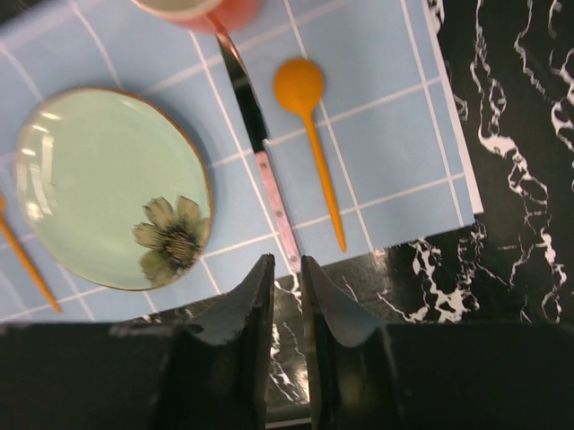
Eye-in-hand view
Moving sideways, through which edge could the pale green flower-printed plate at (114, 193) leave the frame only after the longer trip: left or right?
Right.
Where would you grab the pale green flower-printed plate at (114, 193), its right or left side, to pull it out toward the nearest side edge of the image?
Left.
